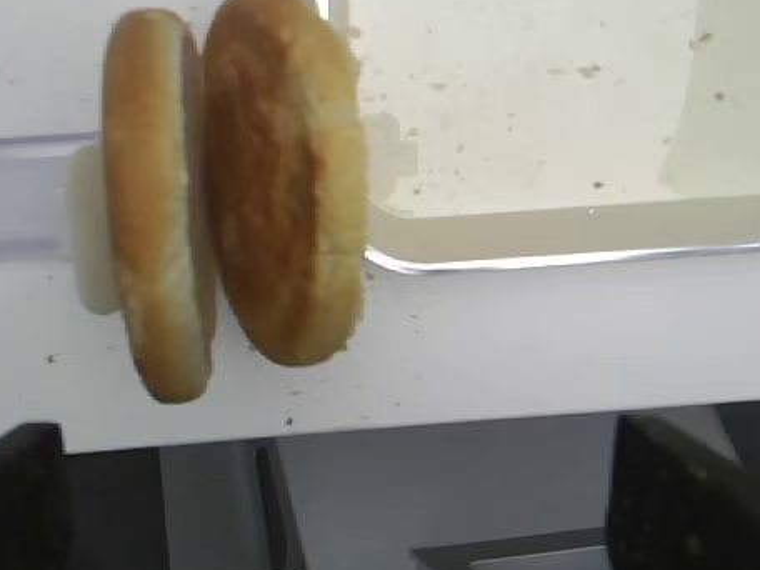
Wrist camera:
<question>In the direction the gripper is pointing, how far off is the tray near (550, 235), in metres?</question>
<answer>0.122 metres forward.</answer>
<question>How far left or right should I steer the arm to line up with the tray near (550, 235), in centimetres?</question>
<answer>Should be 6.3 centimetres right.</answer>
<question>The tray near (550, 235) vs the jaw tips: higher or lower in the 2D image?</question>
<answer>The tray near (550, 235) is higher in the 2D image.</answer>
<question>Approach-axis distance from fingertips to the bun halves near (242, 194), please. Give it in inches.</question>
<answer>The bun halves near (242, 194) is 3.6 inches ahead.</answer>
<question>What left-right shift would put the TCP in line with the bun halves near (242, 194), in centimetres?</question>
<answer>Probably 2.3 centimetres left.</answer>
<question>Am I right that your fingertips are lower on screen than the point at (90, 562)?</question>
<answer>No.</answer>
